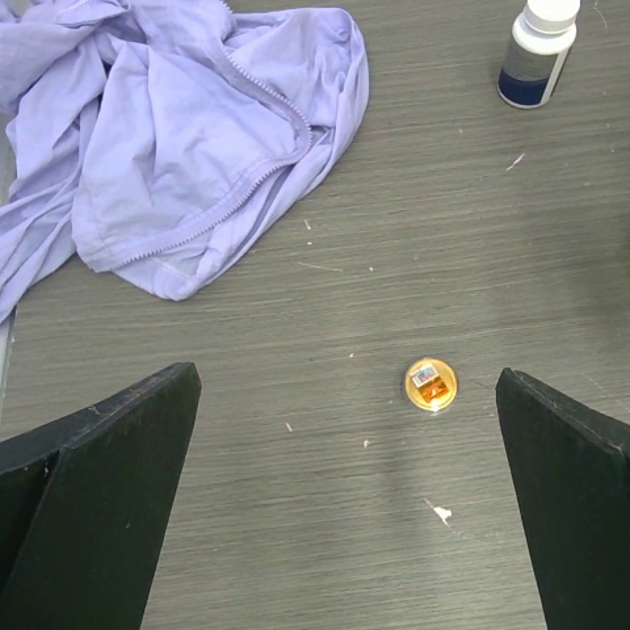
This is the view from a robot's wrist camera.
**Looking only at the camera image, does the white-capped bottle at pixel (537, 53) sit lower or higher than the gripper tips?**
higher

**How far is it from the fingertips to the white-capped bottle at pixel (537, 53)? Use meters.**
approximately 0.367m

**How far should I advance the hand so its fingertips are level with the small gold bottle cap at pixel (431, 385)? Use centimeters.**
approximately 11.0cm

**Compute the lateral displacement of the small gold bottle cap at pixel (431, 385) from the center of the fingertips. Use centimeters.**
5.6cm right

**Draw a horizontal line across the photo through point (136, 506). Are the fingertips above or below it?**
above

